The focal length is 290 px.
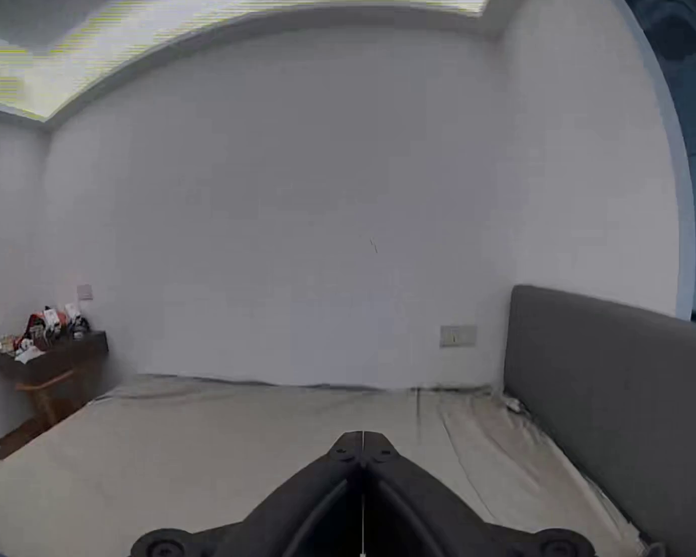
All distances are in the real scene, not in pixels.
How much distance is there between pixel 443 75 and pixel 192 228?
56.28 inches

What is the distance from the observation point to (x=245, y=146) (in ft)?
4.029

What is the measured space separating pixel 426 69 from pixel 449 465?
1.662 metres

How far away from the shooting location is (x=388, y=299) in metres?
1.244

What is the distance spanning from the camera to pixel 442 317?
1236 mm

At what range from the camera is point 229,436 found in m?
0.842

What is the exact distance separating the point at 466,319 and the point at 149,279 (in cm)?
161.8

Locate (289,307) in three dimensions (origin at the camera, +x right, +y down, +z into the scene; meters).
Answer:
(-0.264, 0.128, 1.266)

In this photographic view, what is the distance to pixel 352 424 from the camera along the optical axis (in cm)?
95.7

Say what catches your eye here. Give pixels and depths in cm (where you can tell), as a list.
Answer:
- grey headboard [662, 403]
- bed [203, 455]: 72.1 cm

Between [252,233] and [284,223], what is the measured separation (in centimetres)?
15.7

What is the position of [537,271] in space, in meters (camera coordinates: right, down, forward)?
(0.803, -0.051, 1.049)

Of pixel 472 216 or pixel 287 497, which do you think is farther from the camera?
pixel 472 216

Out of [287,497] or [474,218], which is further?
[474,218]

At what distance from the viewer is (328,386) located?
128.2cm

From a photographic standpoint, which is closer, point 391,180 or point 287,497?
point 287,497

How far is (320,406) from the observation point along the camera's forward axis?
109.8 centimetres

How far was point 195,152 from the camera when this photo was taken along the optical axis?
4.065 ft
